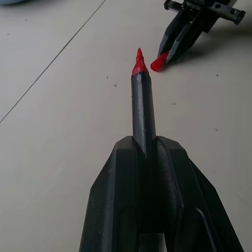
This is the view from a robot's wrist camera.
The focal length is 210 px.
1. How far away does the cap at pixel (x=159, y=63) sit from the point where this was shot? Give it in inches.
9.9
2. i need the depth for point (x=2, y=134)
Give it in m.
0.234
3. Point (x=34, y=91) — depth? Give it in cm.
26.8
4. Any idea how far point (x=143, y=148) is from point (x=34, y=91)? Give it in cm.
22.7
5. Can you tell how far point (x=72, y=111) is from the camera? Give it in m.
0.236
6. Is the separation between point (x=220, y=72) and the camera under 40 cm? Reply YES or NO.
YES
